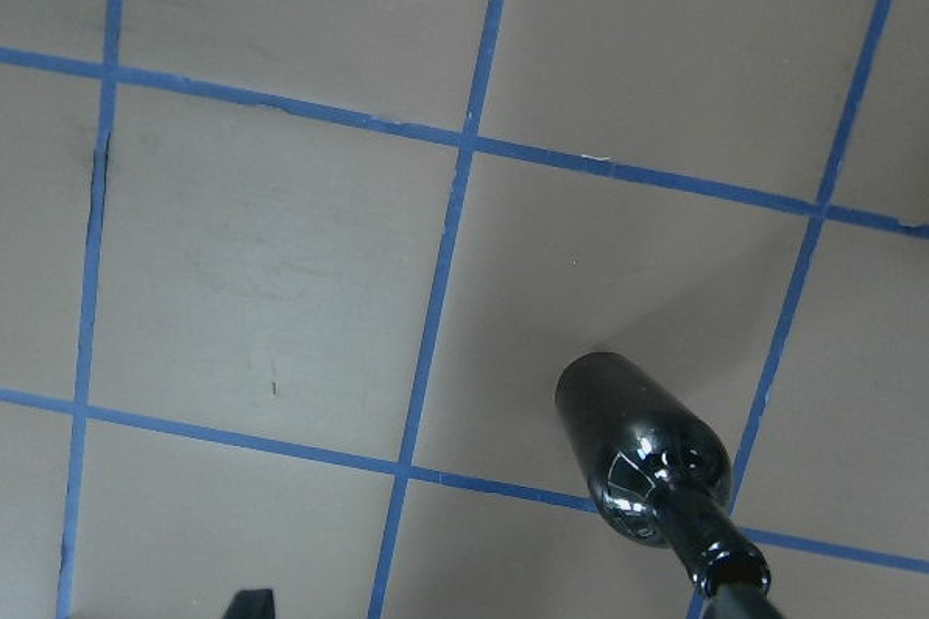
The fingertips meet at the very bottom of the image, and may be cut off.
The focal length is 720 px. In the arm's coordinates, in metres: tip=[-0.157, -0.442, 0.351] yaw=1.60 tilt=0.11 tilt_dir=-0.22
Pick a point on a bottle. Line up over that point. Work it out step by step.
Bottle: pixel (657, 470)
Where the gripper would land: (466, 317)
Gap right in the picture ≈ 0.089 m
Gap up in the picture ≈ -0.044 m
Picture right, in the arm's axes = (cos(yaw), sin(yaw)) = (cos(1.60), sin(1.60)) = (-0.029, 1.000)
Picture up, in the arm's axes = (-sin(yaw), cos(yaw)) = (-1.000, -0.029)
Move = gap right × picture right + gap up × picture up = 0.089 × (-0.029, 1.000) + (-0.044) × (-1.000, -0.029) = (0.041, 0.090) m
New position = tip + move = (-0.157, -0.442) + (0.041, 0.090) = (-0.116, -0.352) m
Distance to move = √(0.041² + 0.090²) = 0.099 m
Already lined up (within 0.02 m)? 0.099 ≥ 0.02, so no
